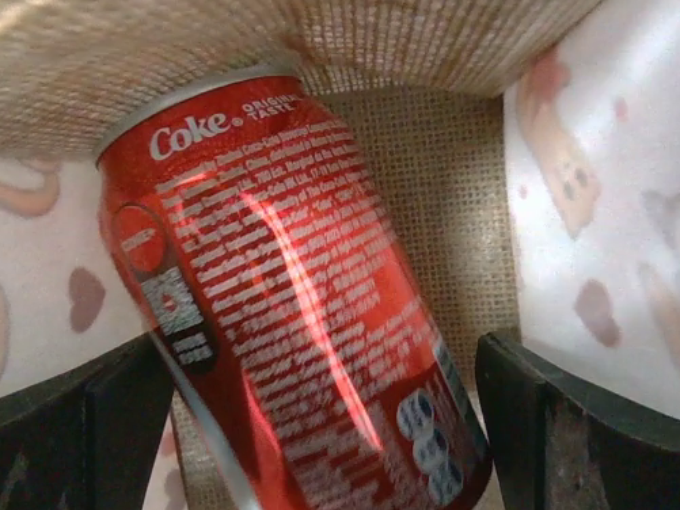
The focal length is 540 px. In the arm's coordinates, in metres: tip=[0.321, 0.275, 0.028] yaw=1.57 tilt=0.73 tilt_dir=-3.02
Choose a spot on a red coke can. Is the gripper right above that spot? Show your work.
Red coke can: pixel (296, 350)
Where the gripper would land: (335, 338)
Gap right in the image ≈ -0.002 m
Gap up in the image ≈ 0.009 m (measured in the arm's xy plane; from this camera angle, the point appears below the landing spot)
Image right, in the arm's axes = (cos(yaw), sin(yaw)) = (cos(1.57), sin(1.57)) = (0.001, 1.000)
Image up, in the arm's axes = (-sin(yaw), cos(yaw)) = (-1.000, 0.001)
Move = gap right · image right + gap up · image up = -0.002 · (0.001, 1.000) + 0.009 · (-1.000, 0.001) = (-0.009, -0.002) m
New position = tip + move = (0.321, 0.275) + (-0.009, -0.002) = (0.312, 0.273) m
Distance to move = √((-0.009)² + (-0.002)²) = 0.009 m
Lined up (within 0.02 m)? 0.009 < 0.02, so yes
